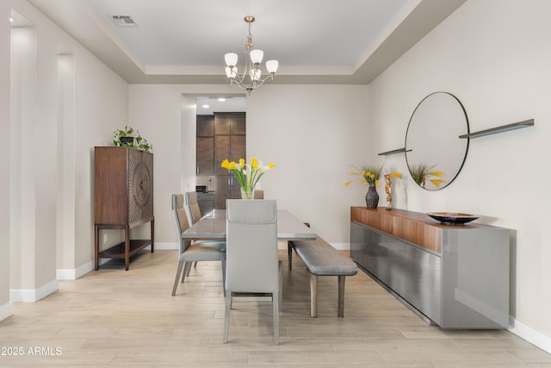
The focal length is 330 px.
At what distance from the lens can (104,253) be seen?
415 centimetres

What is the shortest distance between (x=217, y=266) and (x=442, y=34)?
362 centimetres

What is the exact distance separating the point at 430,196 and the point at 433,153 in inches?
17.1

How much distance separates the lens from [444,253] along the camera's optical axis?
235cm

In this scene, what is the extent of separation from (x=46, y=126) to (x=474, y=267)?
3.99 metres

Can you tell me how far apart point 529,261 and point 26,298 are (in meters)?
4.03

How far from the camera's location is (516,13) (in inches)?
89.9

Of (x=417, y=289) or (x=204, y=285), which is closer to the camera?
(x=417, y=289)

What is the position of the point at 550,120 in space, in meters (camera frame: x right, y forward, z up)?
(1.70, 2.04, 0.39)

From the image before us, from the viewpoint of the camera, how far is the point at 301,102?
525 cm

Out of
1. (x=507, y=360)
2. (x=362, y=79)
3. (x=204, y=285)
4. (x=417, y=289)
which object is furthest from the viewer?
(x=362, y=79)

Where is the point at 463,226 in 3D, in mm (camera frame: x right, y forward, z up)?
(1392, 2436, -312)

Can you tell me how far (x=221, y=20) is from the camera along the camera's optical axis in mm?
3414

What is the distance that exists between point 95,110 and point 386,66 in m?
3.86

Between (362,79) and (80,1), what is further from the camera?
(362,79)

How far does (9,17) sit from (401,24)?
341 cm

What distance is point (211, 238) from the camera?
237 centimetres

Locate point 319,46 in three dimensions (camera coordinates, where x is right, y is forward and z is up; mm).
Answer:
(551, 4090, 1712)

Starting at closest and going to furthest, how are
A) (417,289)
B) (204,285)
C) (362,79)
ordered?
(417,289) < (204,285) < (362,79)

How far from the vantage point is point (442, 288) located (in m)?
2.35

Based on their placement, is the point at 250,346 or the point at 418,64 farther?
the point at 418,64

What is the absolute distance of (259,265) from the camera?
2.19 m

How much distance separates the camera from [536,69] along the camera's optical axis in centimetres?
212
